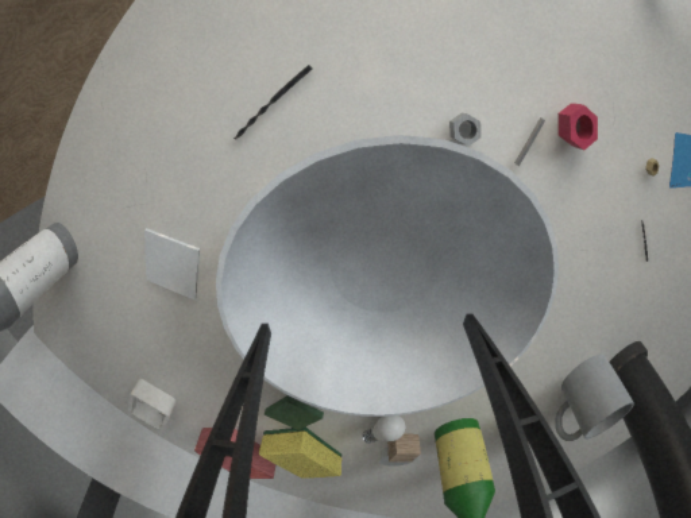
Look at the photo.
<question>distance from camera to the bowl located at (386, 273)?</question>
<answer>7.5 in.</answer>
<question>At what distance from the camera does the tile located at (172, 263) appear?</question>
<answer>Around 7.7 in.</answer>
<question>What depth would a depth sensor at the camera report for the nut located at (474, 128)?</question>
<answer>Depth: 5.5 in.</answer>
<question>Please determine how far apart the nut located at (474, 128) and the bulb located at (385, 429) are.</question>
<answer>Looks like 11.1 in.</answer>
